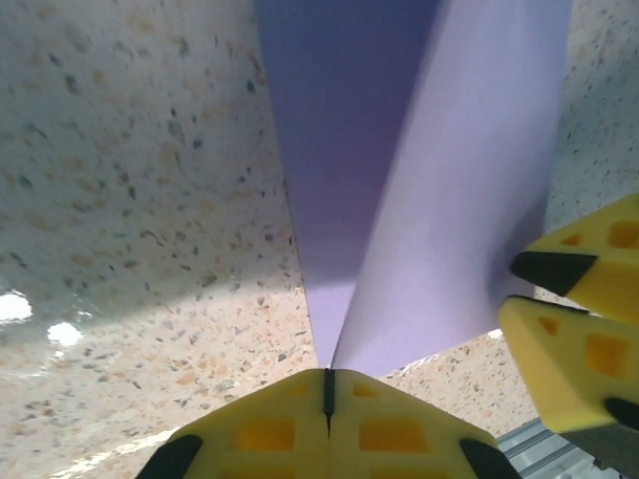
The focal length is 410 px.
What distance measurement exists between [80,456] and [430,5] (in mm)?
162

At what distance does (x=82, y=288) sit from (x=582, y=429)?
13.3 centimetres

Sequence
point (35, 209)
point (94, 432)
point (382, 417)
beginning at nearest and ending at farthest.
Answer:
point (382, 417), point (35, 209), point (94, 432)

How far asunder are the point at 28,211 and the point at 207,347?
0.193 ft

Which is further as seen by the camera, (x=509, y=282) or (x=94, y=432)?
(x=509, y=282)

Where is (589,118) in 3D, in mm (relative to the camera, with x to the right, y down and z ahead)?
(107, -48, 160)

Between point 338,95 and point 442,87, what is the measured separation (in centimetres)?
3.6

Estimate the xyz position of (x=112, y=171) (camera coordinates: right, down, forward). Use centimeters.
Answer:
(-4.7, -1.6, 9.4)

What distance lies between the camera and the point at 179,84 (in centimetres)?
9.3

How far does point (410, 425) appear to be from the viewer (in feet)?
0.224

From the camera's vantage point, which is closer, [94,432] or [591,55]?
[94,432]

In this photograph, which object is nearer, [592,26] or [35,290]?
[35,290]

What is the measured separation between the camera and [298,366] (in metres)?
0.140

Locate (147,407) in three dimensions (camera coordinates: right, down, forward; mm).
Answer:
(-51, 50, 120)

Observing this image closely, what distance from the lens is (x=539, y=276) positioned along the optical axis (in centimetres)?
13.4

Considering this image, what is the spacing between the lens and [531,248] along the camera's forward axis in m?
0.127

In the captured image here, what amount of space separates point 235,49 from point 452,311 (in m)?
0.117

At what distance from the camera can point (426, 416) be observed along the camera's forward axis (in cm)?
6.8

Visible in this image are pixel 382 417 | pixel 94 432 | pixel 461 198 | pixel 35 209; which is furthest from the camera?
pixel 461 198

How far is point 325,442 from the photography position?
6.1cm

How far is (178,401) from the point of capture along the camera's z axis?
4.90 inches

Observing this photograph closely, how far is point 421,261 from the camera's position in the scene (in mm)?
139

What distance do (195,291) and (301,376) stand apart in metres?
0.045
